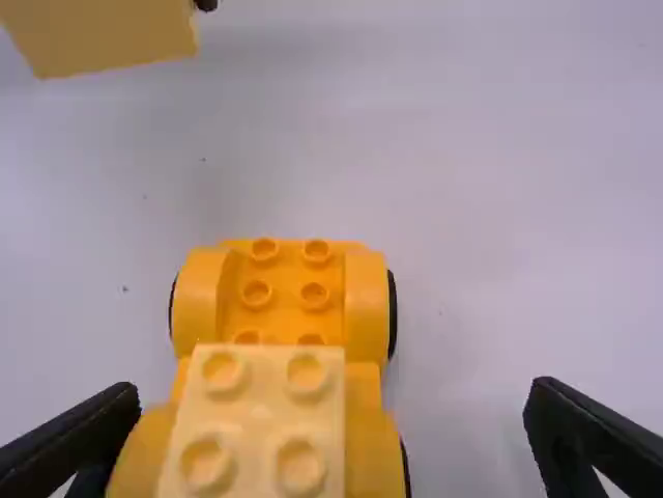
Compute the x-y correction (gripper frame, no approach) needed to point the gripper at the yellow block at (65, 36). left: 49 millimeters and up: 76 millimeters
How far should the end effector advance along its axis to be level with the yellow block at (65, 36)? 12 millimeters
